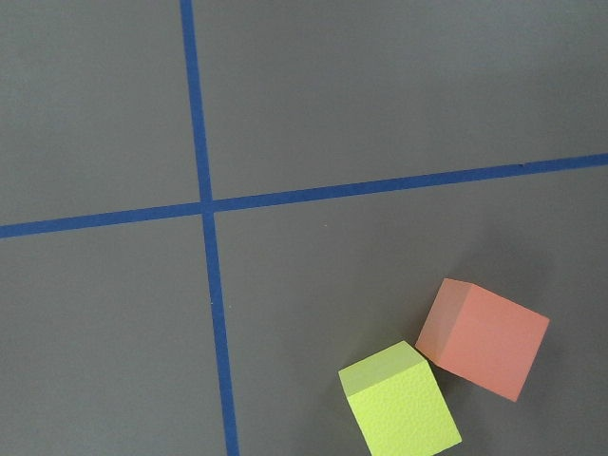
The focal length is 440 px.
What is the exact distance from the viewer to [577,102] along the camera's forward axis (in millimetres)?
377

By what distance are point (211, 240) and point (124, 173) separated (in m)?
0.091

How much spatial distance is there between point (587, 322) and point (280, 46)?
34.8cm

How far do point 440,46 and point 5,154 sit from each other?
14.83 inches

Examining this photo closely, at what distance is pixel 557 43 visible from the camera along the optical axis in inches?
14.92

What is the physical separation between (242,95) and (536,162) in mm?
255

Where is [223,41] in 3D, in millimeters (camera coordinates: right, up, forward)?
(-68, 159, 372)

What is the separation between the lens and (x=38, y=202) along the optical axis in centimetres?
36.3

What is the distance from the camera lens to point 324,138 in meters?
0.371

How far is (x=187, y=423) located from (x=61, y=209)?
0.204 meters

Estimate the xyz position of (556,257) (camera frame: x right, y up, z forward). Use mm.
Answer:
(212, -24, 371)

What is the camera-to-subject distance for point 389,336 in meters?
0.365

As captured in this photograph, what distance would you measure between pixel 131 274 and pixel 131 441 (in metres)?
0.135

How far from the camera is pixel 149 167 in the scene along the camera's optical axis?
0.366m

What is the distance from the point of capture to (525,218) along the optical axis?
372 millimetres

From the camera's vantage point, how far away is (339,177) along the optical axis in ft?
1.213

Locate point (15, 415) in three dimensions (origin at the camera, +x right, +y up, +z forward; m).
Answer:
(-0.234, -0.151, 0.356)

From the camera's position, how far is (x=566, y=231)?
372 millimetres
